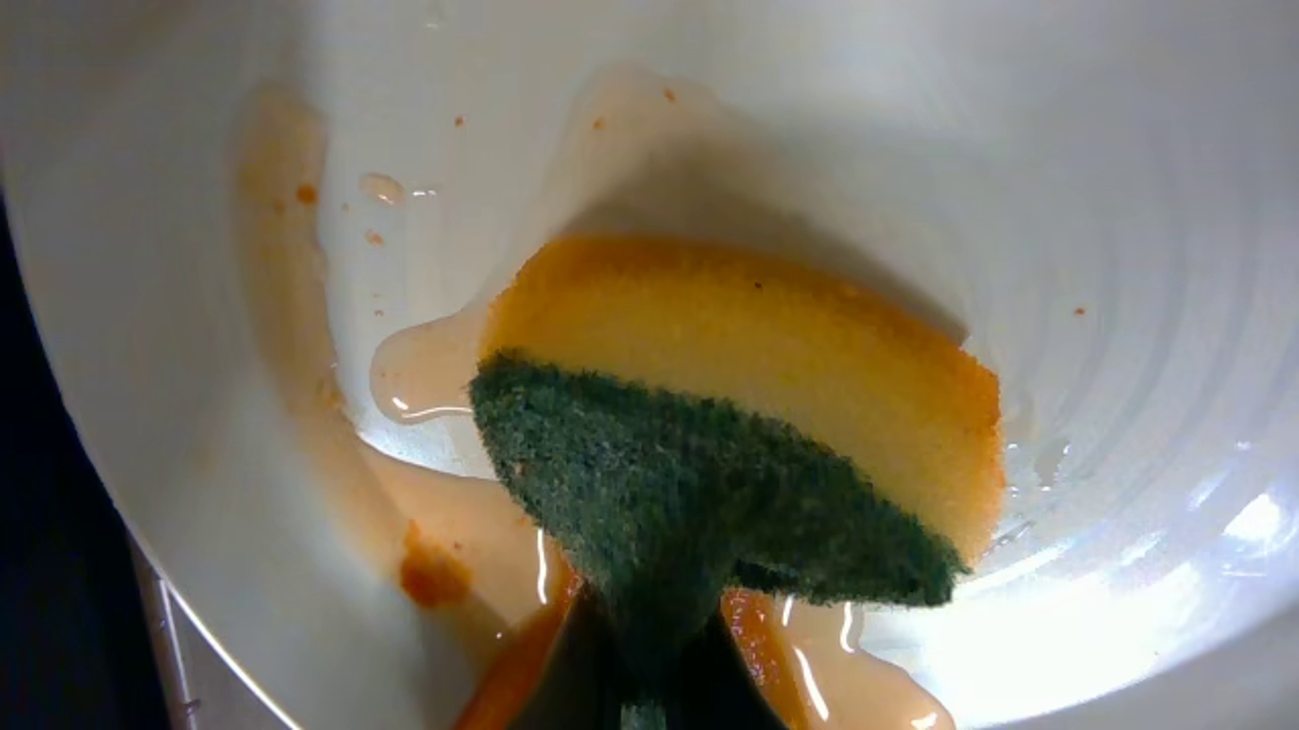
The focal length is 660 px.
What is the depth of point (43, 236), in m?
0.082
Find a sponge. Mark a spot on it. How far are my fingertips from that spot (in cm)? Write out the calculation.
Where the fingertips would meet: at (645, 599), depth ≈ 9.5 cm
Sponge: at (737, 424), depth ≈ 6.4 cm
Forward = object depth - fingertip depth = 6.4 - 9.5 = -3.1 cm
Right of the fingertips ≈ 0.9 cm
Down from the fingertips ≈ -2.8 cm
Total distance = √(forward² + right² + down²) = √((-3.1)² + 0.9² + (-2.8)²) = 4.3 cm
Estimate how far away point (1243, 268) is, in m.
0.077
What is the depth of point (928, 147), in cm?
7.5
